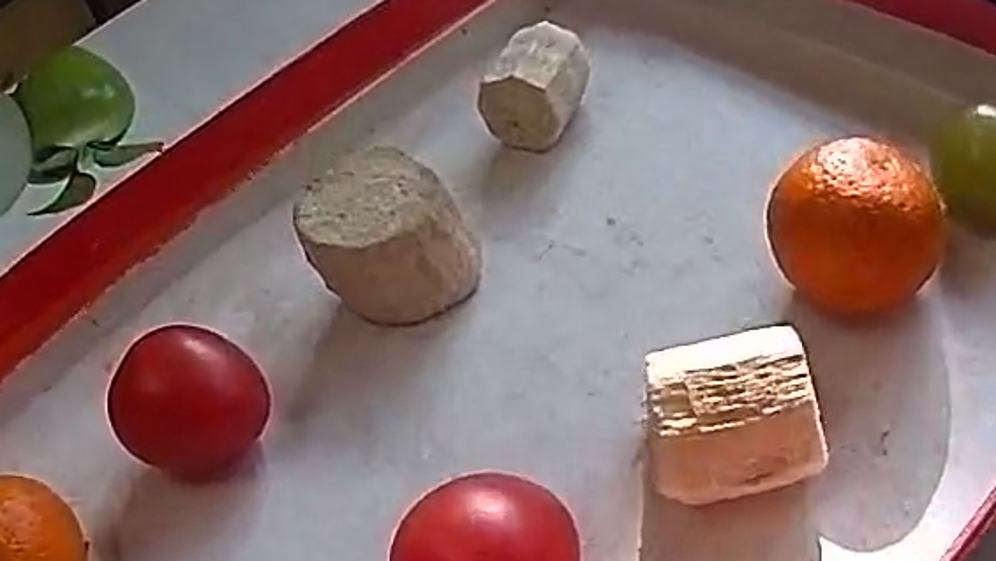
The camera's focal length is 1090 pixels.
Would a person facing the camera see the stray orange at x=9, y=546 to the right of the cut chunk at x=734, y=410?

Yes

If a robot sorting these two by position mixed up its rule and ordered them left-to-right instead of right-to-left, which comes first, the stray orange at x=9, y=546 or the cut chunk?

The stray orange

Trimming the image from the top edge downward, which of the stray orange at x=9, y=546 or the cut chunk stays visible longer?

The stray orange

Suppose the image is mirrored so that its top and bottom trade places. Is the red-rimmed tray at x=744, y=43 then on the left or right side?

Right

